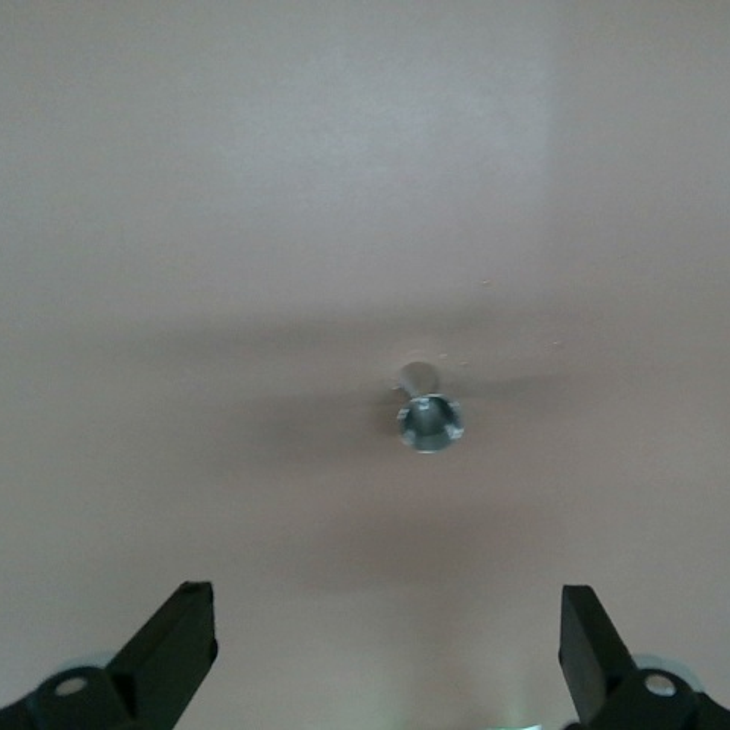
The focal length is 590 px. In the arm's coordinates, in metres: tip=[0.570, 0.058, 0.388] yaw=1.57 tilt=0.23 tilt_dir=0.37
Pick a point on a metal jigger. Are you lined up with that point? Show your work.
Metal jigger: pixel (431, 425)
Spot straight below the gripper: (379, 314)
Offset right in the picture ≈ 0.038 m
Offset up in the picture ≈ -0.073 m
Picture right, in the arm's axes = (cos(yaw), sin(yaw)) = (cos(1.57), sin(1.57)) = (0.001, 1.000)
Picture up, in the arm's axes = (-sin(yaw), cos(yaw)) = (-1.000, 0.001)
Move = offset right × picture right + offset up × picture up = 0.038 × (0.001, 1.000) + (-0.073) × (-1.000, 0.001) = (0.073, 0.038) m
Goal = tip + move = (0.570, 0.058) + (0.073, 0.038) = (0.643, 0.096) m
Length of the move = √(0.073² + 0.038²) = 0.082 m
Lined up (within 0.02 m)? 0.082 ≥ 0.02, so no
